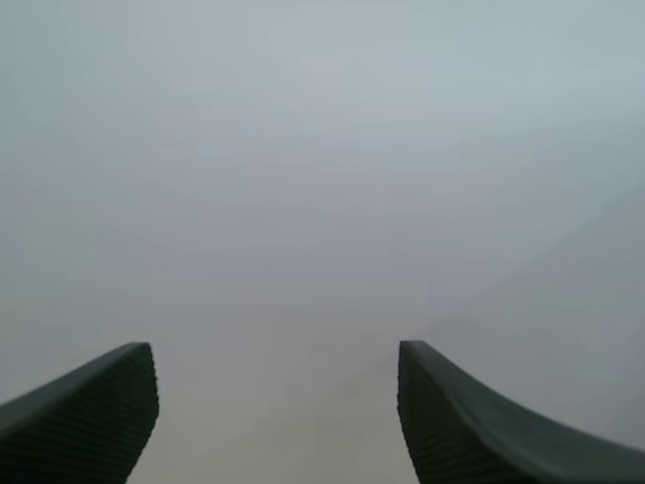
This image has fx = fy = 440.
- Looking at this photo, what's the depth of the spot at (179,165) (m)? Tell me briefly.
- 0.473 m from the camera.
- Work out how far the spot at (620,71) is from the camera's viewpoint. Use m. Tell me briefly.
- The depth is 0.546 m.
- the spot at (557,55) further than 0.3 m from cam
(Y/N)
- Y
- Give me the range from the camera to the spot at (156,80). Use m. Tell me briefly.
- 0.463 m, roughly.
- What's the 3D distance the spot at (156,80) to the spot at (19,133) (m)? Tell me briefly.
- They're about 0.148 m apart.
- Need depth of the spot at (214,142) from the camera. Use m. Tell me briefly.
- The depth is 0.479 m.
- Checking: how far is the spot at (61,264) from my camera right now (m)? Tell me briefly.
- About 0.470 m.
